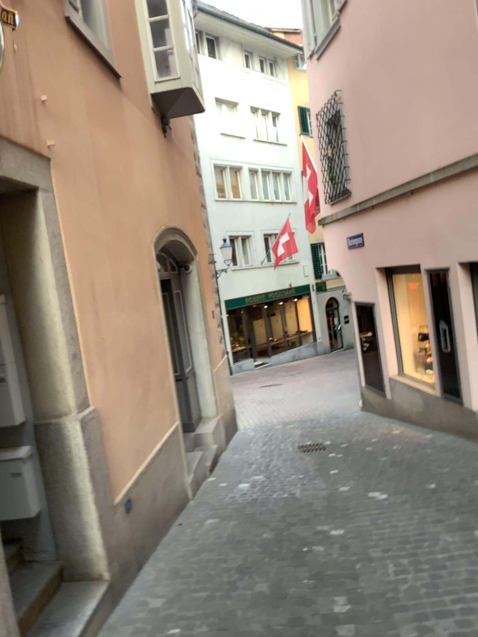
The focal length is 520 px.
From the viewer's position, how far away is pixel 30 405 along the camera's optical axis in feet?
10.7

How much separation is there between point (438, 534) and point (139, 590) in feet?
6.92

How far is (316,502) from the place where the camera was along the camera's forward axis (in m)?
4.76

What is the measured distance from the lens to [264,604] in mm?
3041

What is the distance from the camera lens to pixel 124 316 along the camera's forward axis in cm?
419

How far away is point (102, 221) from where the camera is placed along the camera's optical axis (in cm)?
397

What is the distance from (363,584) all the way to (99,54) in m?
4.51

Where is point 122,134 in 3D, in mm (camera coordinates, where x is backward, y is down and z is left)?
(-4754, -1655, 1070)

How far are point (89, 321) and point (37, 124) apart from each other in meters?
1.26

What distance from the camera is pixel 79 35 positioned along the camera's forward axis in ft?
13.2

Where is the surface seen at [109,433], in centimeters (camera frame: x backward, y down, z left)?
(-367, 81, 91)

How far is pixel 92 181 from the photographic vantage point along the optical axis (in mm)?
3875

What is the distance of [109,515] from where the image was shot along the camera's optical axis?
342cm

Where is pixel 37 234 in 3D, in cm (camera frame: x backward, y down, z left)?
(-309, -49, 119)

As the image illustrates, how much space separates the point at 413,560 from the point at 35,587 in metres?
2.33

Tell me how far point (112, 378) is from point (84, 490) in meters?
0.86

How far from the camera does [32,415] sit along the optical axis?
129 inches
